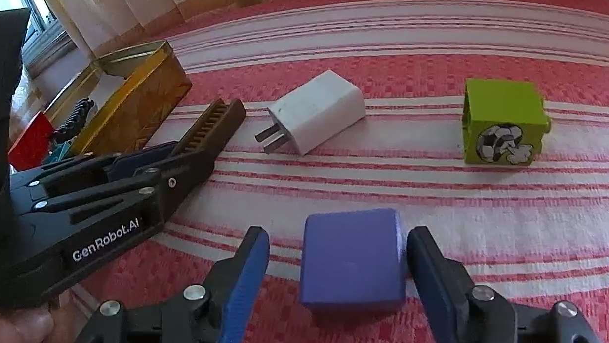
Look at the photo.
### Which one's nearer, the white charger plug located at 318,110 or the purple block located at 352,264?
the purple block

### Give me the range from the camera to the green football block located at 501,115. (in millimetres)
121 millimetres

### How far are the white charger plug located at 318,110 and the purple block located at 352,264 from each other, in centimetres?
8.8 centimetres

